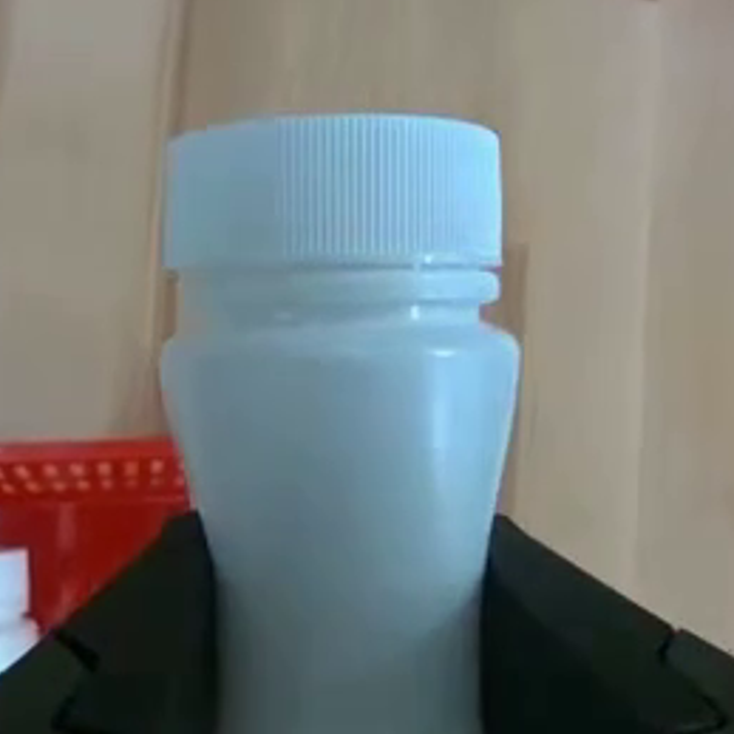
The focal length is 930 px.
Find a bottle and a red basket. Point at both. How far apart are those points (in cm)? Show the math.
Bottle: pixel (341, 375), depth ~ 8.5 cm
Red basket: pixel (77, 500), depth ~ 27.3 cm
Offset across the image ~ 7.0 cm
Depth offset = 27.3 - 8.5 = 18.8 cm
Total distance = sqrt(offset across the image**2 + depth offset**2) = sqrt(7.0**2 + 18.8**2) = 20.1 cm
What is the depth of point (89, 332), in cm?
28.9
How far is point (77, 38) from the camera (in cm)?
29.6
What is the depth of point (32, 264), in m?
0.288
